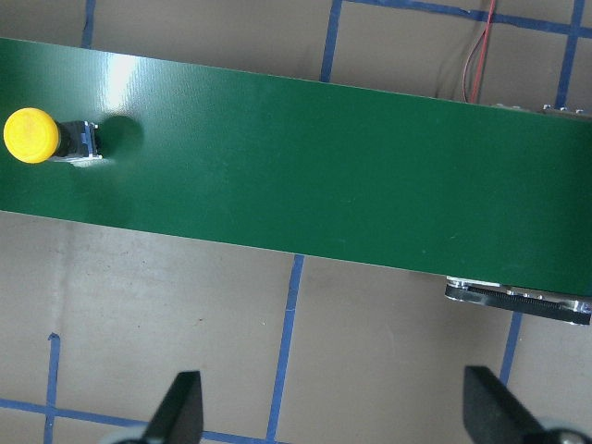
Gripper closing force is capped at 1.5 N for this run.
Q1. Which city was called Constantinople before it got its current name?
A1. Istanbul

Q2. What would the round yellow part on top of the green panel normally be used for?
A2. It looks like a push button, which is normally pressed to trigger or switch something.

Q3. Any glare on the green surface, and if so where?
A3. Yes, there's a bright patch of glare near its upper left edge.

Q4. distance left right from fingers to the yellow button at x=30, y=136?
A4. 20.5 centimeters to the left.

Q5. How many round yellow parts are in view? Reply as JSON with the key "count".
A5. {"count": 1}

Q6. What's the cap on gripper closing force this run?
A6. The closing force is capped at 1.5 N.

Q7. How far does the arm still need to advance before the fingertips are even with the yellow button at x=30, y=136?
A7. 16.0 centimeters.

